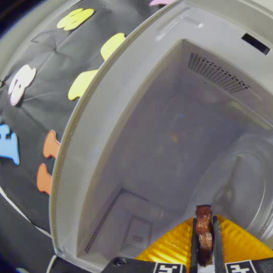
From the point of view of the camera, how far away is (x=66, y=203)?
115 millimetres

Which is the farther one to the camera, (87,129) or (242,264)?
(87,129)

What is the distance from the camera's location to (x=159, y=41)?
90 millimetres

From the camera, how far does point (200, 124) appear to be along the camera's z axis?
0.339 m

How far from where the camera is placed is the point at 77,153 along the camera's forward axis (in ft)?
0.355

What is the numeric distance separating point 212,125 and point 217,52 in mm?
276

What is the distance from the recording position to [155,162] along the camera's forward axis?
1.231 feet

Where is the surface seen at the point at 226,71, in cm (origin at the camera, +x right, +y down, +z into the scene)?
(6.1, -5.7, 10.1)

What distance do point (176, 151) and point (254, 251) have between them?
31.3 centimetres

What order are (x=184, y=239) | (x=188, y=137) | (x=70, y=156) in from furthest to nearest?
(x=188, y=137) > (x=70, y=156) > (x=184, y=239)

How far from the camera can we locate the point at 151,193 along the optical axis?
1.278ft

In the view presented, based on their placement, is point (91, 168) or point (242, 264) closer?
point (242, 264)

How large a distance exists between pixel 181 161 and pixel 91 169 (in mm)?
291

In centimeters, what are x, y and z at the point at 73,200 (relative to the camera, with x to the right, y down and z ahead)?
(-5.4, 5.1, 11.3)

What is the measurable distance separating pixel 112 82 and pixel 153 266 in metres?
0.115

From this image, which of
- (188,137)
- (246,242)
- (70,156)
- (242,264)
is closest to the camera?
(242,264)

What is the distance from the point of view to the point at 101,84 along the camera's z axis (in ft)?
0.325

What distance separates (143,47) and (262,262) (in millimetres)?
150

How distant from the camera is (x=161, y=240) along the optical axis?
0.088 m

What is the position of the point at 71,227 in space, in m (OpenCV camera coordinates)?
(-0.069, 0.087, 0.122)

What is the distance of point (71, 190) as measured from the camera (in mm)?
112

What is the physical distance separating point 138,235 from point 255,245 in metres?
0.242

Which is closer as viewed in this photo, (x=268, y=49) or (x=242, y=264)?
(x=242, y=264)
